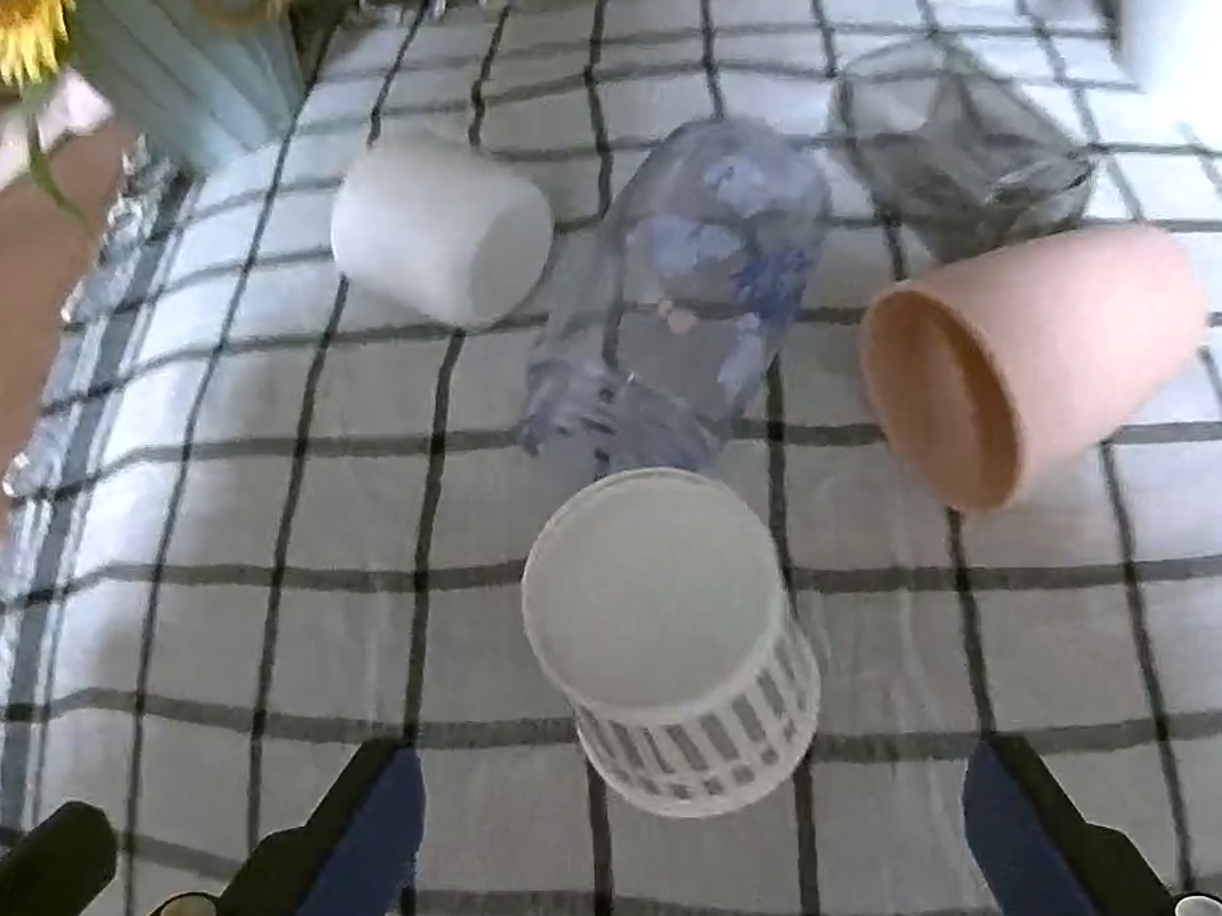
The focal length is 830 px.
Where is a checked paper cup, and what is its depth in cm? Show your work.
Pixel: (675, 652)
Opposite edges: (554, 687), (790, 600)
Apparent size = √((790 − 554)² + (687 − 600)²) = 252 px
Actual size ≈ 4.9 cm
Distance = focal length × actual size ÷ apparent size = 830 × 4.9 ÷ 252 = 16.1 cm
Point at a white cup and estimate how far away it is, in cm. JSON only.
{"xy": [441, 245], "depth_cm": 26.8}
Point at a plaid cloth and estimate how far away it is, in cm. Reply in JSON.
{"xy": [1215, 678], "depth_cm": 22.5}
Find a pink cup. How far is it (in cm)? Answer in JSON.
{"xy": [1035, 365], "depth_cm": 20.3}
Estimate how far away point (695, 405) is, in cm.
23.0
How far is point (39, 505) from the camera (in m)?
0.30
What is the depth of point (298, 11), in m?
0.41
